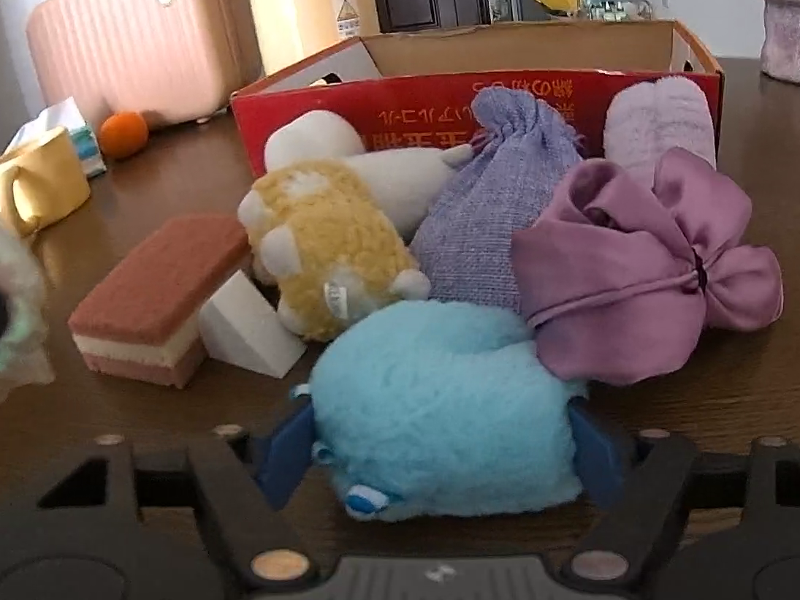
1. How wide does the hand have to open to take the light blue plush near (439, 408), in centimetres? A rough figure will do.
around 6cm
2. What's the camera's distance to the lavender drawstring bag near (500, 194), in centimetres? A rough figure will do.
around 22cm
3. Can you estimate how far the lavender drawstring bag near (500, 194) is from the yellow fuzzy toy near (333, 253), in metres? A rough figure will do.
around 0.07m
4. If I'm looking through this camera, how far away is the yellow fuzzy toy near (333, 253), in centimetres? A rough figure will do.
around 19cm
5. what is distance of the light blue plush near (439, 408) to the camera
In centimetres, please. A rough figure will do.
around 13cm
